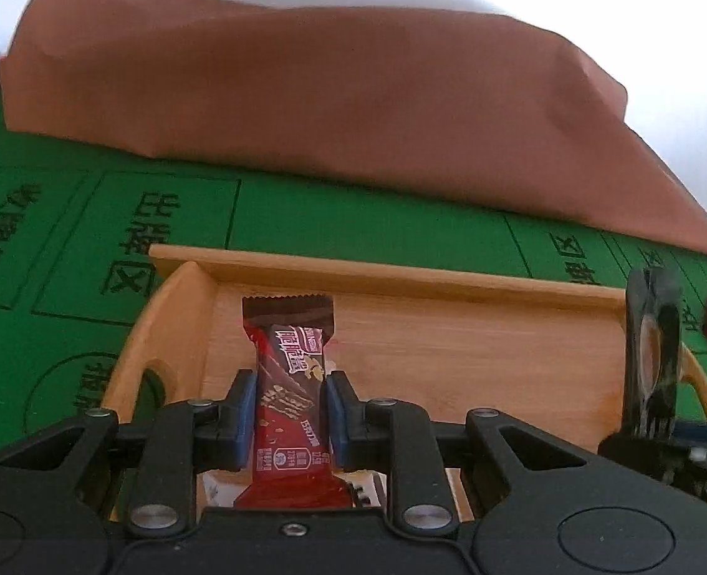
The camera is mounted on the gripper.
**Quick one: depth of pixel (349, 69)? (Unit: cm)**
37.2 cm

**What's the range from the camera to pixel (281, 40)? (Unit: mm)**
349 mm

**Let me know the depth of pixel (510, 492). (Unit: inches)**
2.7 in

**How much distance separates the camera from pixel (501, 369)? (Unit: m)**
0.273 m

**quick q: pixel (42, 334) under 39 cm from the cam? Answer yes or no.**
yes

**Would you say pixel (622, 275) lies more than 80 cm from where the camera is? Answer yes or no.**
no

